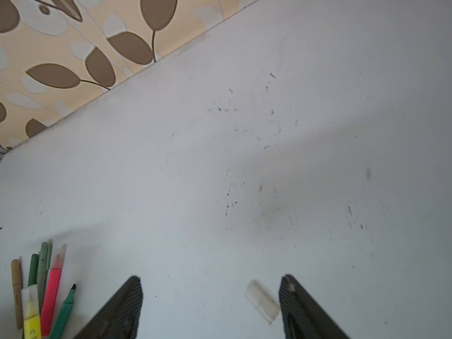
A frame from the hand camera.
With the gripper camera fixed, should the pink marker at pixel (x=57, y=256) be shifted right or left to centre it horizontally? right
Which direction on screen, down or up, brings the green marker at pixel (x=55, y=334) to the pink marker at pixel (x=57, y=256)? up
Horizontally, is the gripper to the left or right of the green marker at pixel (x=55, y=334) in the frame? right
